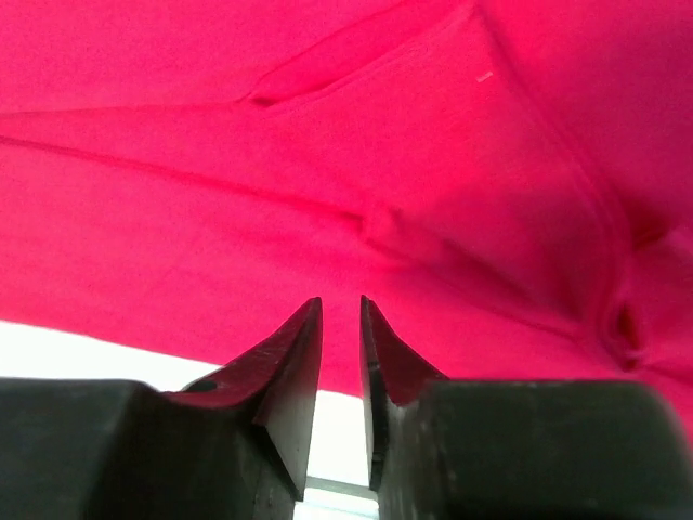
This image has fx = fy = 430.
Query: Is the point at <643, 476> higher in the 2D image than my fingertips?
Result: No.
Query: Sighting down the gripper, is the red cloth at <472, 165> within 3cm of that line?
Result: no
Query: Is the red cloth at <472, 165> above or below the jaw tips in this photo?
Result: In the photo, the red cloth at <472, 165> is above the jaw tips.
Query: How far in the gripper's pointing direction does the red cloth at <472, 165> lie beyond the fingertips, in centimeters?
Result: Estimated 4cm.
